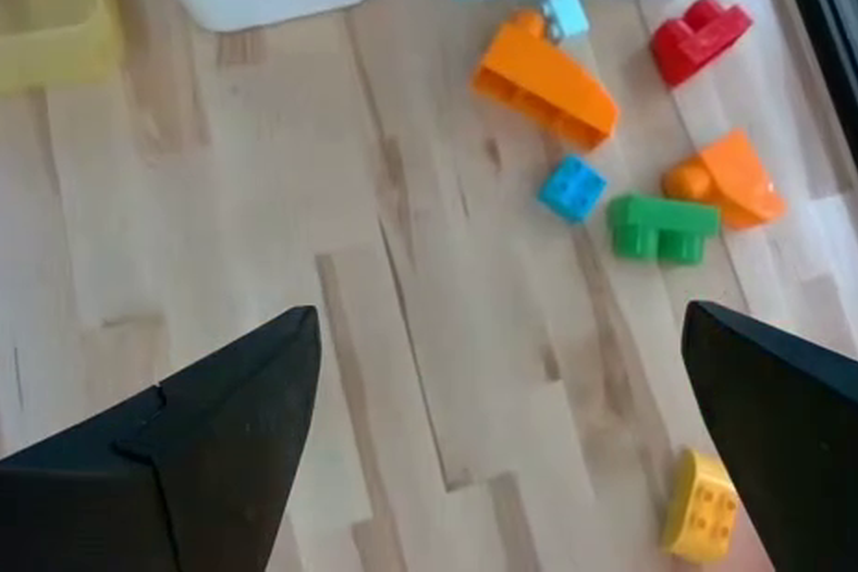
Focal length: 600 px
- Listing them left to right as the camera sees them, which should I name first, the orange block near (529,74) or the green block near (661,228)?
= the orange block
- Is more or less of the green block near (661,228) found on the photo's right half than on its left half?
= more
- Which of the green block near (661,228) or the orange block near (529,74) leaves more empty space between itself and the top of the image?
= the green block
